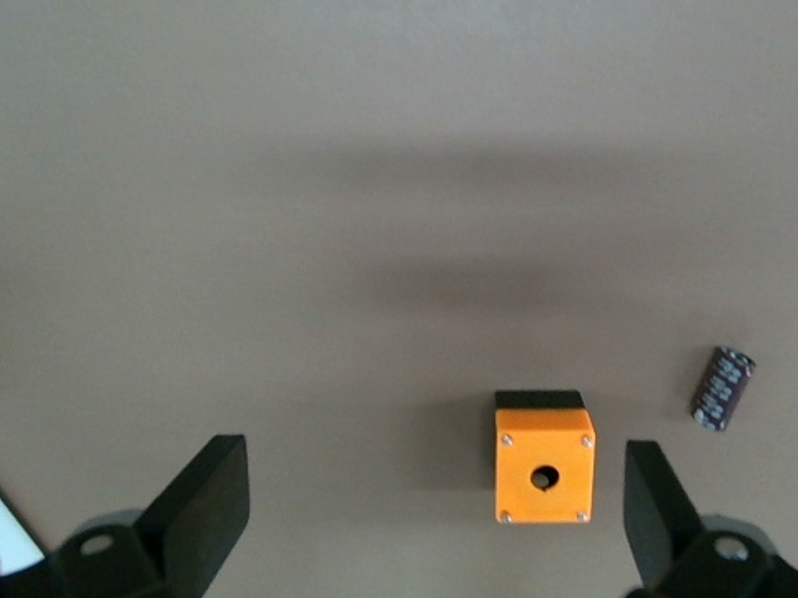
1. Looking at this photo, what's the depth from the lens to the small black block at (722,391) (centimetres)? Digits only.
50.6
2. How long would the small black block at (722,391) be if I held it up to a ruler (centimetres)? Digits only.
6.7
